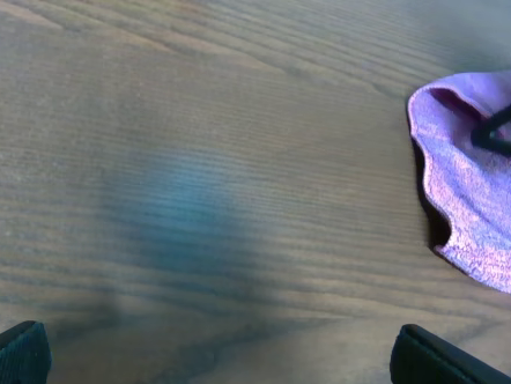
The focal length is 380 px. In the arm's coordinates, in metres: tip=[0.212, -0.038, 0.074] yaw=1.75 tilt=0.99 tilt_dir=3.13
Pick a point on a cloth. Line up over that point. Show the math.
Cloth: pixel (508, 202)
Going straight down, the gripper lands at: (159, 372)
Gap right in the picture ≈ 0.255 m
Gap up in the picture ≈ 0.127 m
Picture right, in the arm's axes = (cos(yaw), sin(yaw)) = (cos(1.75), sin(1.75)) = (-0.178, 0.984)
Picture up, in the arm's axes = (-sin(yaw), cos(yaw)) = (-0.984, -0.178)
Move = gap right × picture right + gap up × picture up = 0.255 × (-0.178, 0.984) + 0.127 × (-0.984, -0.178) = (-0.170, 0.228) m
New position = tip + move = (0.212, -0.038) + (-0.170, 0.228) = (0.042, 0.190) m
Distance to move = √((-0.170)² + 0.228²) = 0.284 m
Already lined up (within 0.02 m)? 0.284 ≥ 0.02, so no
